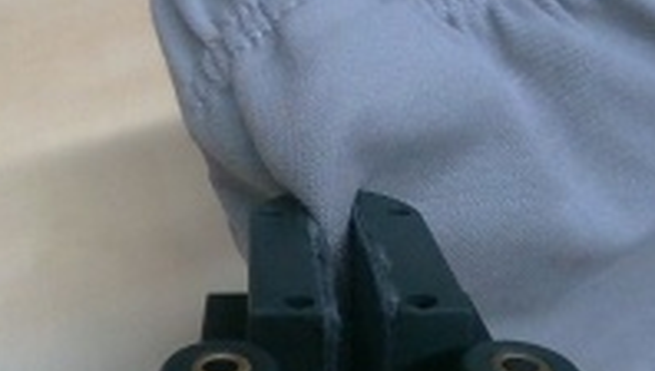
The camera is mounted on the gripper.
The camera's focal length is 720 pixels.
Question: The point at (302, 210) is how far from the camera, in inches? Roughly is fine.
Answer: From where the picture was taken, the point at (302, 210) is about 4 inches away.

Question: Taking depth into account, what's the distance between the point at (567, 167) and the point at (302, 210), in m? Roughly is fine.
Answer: Going straight from the point at (567, 167) to the point at (302, 210) covers 0.05 metres.

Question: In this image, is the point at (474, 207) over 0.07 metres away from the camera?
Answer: yep

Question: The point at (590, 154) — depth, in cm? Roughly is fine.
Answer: The point at (590, 154) lies at roughly 12 centimetres from the camera.

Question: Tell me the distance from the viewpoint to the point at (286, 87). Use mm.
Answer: From where the picture was taken, the point at (286, 87) is about 104 millimetres away.

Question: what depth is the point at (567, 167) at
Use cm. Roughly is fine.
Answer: The range from the camera to the point at (567, 167) is 12 centimetres.

